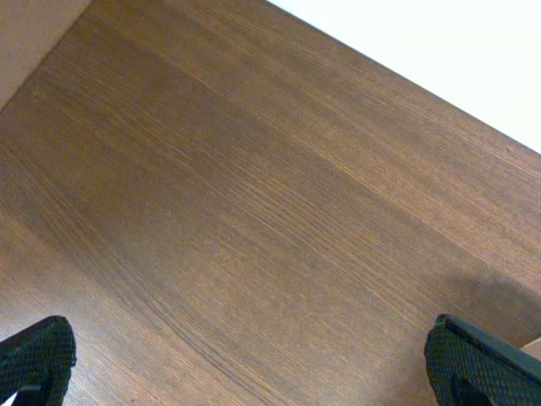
Operator: I'd like the distance from the camera to the surface at (x=221, y=213). I need it in mm. Digits only.
Robot: 440
Operator: Tell me the distance from the viewpoint to the surface at (x=83, y=369). I need it in mm. Digits only.
Robot: 408
Operator: How far are the surface at (x=83, y=369) and the surface at (x=353, y=220) from each other? I need it in mm. Digits only.
Robot: 355
Operator: Estimate the distance between the camera and the surface at (x=257, y=289). I need it in mm. Digits only.
Robot: 421
